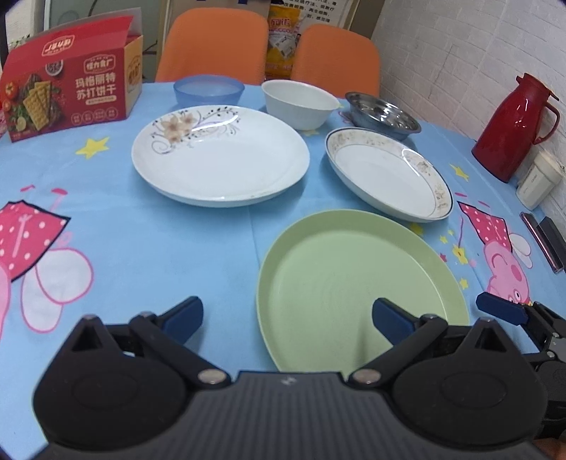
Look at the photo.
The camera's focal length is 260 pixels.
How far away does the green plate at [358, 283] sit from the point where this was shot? 20.2 centimetres
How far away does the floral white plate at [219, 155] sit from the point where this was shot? 26.6 centimetres
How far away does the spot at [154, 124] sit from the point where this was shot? 24.0 centimetres
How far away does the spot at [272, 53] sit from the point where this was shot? 99.5 centimetres
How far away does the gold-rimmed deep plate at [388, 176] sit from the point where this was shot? 32.3 centimetres
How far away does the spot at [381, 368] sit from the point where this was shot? 6.4 centimetres
